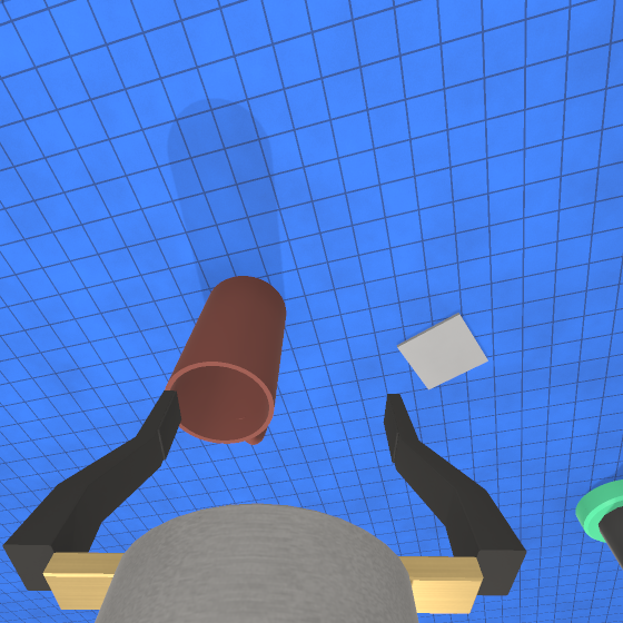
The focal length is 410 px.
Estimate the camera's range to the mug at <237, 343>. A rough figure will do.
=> approximately 250 millimeters
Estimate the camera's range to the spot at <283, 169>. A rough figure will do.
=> approximately 285 millimeters
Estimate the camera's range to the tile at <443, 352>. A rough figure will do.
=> approximately 358 millimeters
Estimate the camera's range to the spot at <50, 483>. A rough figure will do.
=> approximately 461 millimeters
